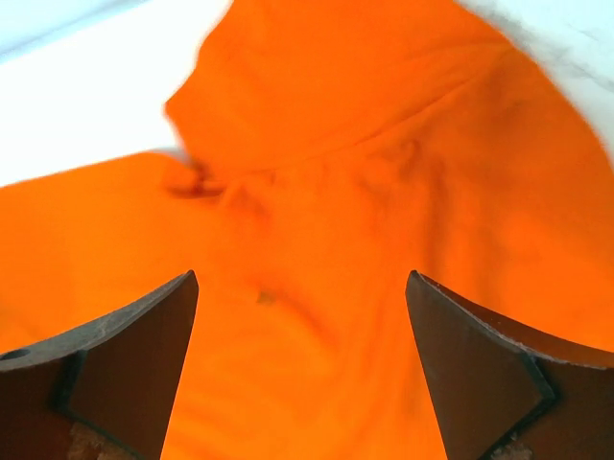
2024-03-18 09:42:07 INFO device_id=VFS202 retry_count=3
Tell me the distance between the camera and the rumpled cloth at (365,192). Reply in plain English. Close to 0.221 meters.
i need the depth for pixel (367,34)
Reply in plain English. Close to 0.209 meters.
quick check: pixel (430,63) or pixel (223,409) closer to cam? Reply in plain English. Pixel (430,63) is closest.
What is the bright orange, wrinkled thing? A piece of cloth
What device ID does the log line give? The device ID is VFS202.
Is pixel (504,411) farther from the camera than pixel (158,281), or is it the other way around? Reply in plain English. Probably pixel (158,281).
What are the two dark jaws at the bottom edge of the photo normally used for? They are used to grip and pick things up.
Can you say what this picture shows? A rumpled orange cloth lies on a white surface, with two dark gripper fingers reaching in from the bottom corners.
